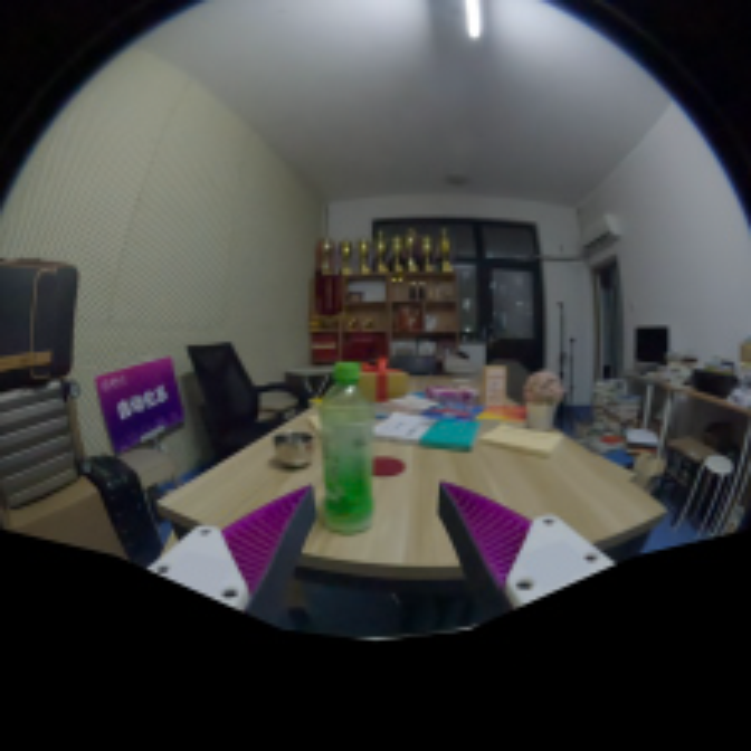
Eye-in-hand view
Judging by the image, how wide do you think the green translucent bottle located at [347, 457] is in centimeters? No need to be exact. Return JSON.
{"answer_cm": 5}

Which one is closer up, the wooden table located at [420, 531] or the purple sign located at [142, 403]? Return JSON.
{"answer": "wooden table"}

What's the camera's distance to the green translucent bottle located at [347, 457] in centimeters? No need to be exact. Return JSON.
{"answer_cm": 32}

Which is closer to the camera if you compare the shelf located at [397, 303] and the small dark cup located at [296, 447]? Return JSON.
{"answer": "small dark cup"}

